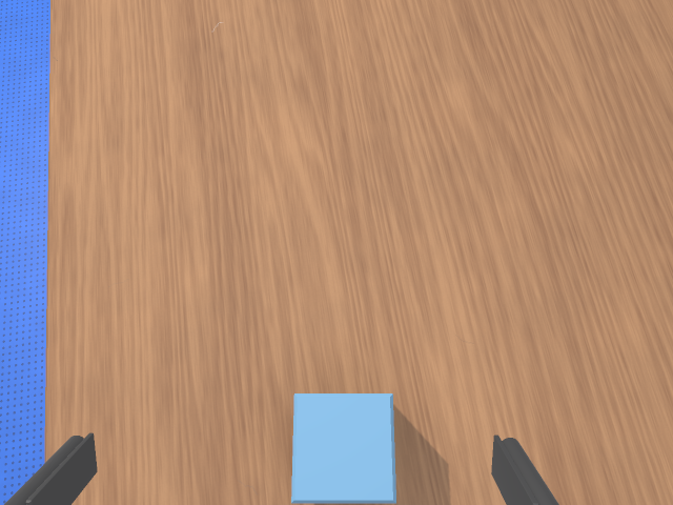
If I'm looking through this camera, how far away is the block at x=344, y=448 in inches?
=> 7.3 in.
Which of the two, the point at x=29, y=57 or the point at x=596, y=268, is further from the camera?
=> The point at x=29, y=57.
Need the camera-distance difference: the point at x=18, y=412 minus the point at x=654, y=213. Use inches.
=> 30.8 in.
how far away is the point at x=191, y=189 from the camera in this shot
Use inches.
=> 10.3 in.
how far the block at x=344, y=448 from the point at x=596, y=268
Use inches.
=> 6.3 in.
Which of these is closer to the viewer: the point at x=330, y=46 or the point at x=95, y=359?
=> The point at x=95, y=359.
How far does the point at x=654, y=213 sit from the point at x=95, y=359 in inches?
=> 11.9 in.
